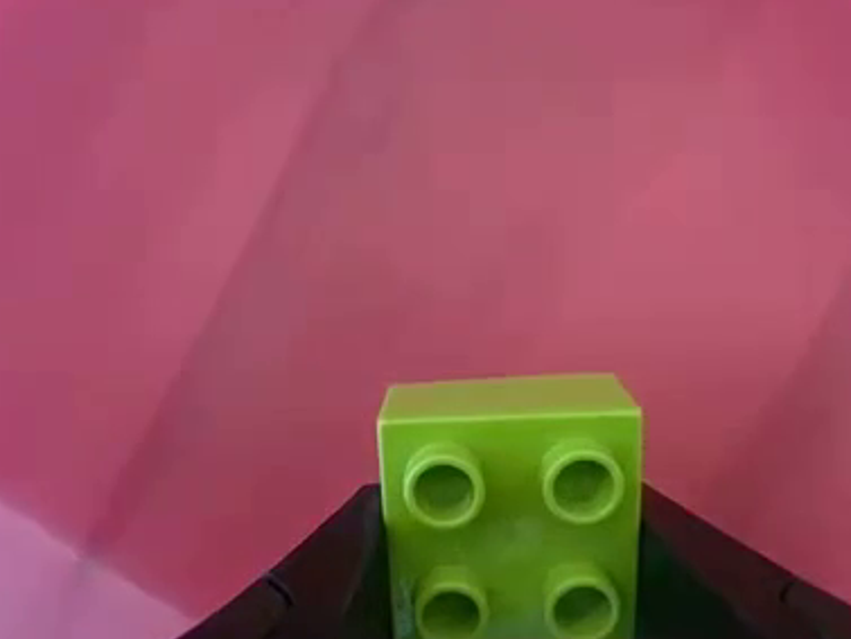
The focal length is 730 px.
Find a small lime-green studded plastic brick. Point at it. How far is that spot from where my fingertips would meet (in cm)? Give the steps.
Where the fingertips would meet: pixel (507, 514), depth ≈ 11.0 cm
Small lime-green studded plastic brick: pixel (506, 511), depth ≈ 8.8 cm
Forward = object depth - fingertip depth = 8.8 - 11.0 = -2.2 cm
Right of the fingertips ≈ -0.2 cm
Down from the fingertips ≈ -0.4 cm
Total distance = √(forward² + right² + down²) = √((-2.2)² + (-0.2)² + (-0.4)²) = 2.2 cm
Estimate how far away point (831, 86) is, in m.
0.132
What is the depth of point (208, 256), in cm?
13.5
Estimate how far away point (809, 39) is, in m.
0.131
